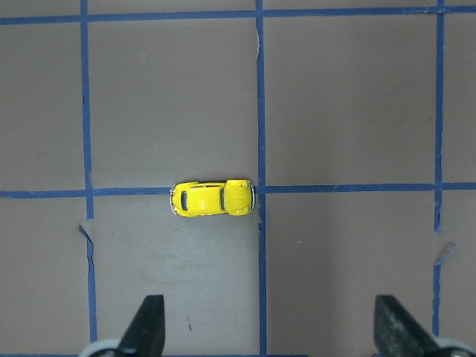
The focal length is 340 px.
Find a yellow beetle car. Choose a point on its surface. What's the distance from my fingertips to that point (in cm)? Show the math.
Where the fingertips would meet: pixel (266, 303), depth ~ 16.0 cm
Yellow beetle car: pixel (195, 198), depth ~ 44.5 cm
Ahead = object depth - fingertip depth = 44.5 - 16.0 = 28.5 cm
Right of the fingertips ~ -6.9 cm
Down from the fingertips ~ -3.3 cm
Total distance = sqrt(ahead**2 + right**2 + down**2) = sqrt(28.5**2 + (-6.9)**2 + (-3.3)**2) = 29.5 cm
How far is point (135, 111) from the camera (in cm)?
47.7
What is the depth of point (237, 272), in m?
0.485
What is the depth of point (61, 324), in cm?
49.2
